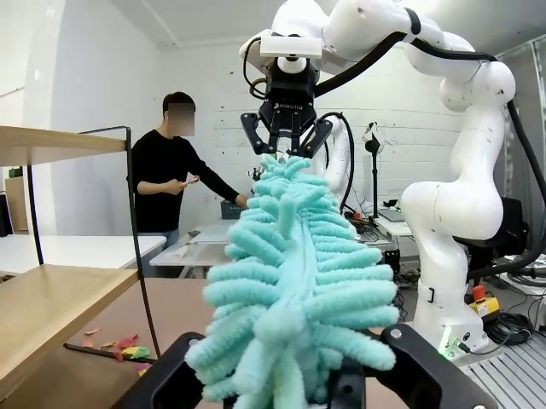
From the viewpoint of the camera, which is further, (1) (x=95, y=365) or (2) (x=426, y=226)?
(2) (x=426, y=226)

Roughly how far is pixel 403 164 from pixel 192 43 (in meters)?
2.69

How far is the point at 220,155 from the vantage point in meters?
3.15

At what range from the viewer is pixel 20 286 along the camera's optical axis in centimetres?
30.0

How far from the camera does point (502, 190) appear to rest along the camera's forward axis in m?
2.93

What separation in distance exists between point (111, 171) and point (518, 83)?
14.336 feet

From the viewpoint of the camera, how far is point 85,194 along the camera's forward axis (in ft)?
5.90

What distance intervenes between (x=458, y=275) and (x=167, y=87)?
329.4 centimetres

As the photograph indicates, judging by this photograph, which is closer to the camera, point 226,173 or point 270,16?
point 270,16

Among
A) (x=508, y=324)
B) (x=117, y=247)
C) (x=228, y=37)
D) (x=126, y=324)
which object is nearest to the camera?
(x=126, y=324)

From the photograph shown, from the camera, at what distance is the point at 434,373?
7.8 centimetres

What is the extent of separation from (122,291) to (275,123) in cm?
28.8

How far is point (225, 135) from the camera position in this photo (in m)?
3.11

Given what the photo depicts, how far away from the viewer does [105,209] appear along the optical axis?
2060mm

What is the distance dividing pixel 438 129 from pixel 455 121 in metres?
0.27

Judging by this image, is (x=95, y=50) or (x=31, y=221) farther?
(x=95, y=50)

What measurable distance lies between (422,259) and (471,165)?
22.3 centimetres

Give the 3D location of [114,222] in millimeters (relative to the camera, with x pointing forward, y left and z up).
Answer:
(2198, 1299, -18)

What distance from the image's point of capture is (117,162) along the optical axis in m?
2.21

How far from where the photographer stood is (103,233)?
2031 millimetres

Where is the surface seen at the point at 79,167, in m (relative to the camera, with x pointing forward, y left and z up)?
(1.722, 1.318, 0.351)

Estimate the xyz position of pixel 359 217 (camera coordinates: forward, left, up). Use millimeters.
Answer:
(2133, -570, 20)

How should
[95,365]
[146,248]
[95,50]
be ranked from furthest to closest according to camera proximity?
[95,50] > [146,248] > [95,365]
